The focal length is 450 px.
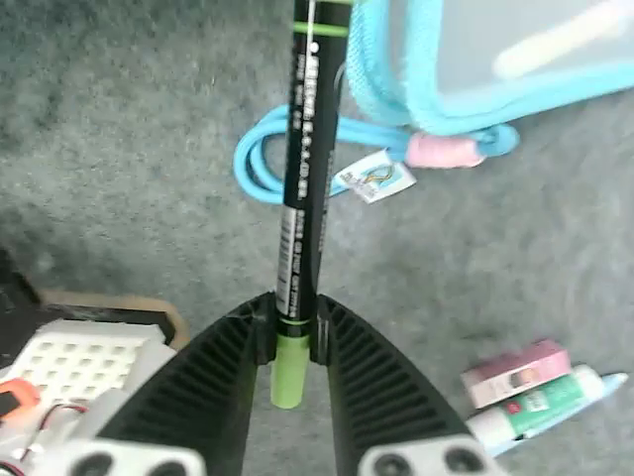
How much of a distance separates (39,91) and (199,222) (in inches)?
3.51

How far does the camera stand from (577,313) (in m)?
0.273

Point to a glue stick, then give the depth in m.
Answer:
(535, 408), 0.268 m

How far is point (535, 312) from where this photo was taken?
0.268 metres

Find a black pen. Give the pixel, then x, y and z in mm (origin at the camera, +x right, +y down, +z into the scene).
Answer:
(302,150), at (-6, -21, 104)

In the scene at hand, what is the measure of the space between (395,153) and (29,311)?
0.659 ft

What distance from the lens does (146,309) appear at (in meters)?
0.233

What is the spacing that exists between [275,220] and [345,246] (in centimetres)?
4.0

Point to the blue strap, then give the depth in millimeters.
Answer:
(261, 159), 218 millimeters

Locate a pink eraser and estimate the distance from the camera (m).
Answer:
(515, 365), 0.263 m

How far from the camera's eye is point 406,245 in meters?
0.244

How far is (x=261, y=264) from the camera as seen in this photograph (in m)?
0.235

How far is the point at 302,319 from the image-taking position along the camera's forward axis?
128 millimetres

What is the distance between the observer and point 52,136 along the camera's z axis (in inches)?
8.01

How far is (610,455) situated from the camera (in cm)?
31.1

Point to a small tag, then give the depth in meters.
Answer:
(374, 179), 0.230 meters

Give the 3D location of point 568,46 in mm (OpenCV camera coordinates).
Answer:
(123, -98, 227)

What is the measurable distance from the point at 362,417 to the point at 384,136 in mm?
162

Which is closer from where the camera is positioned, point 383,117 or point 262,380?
point 383,117

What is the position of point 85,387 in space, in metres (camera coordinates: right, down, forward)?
(-0.120, 0.074, 0.223)

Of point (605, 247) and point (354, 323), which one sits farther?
point (605, 247)
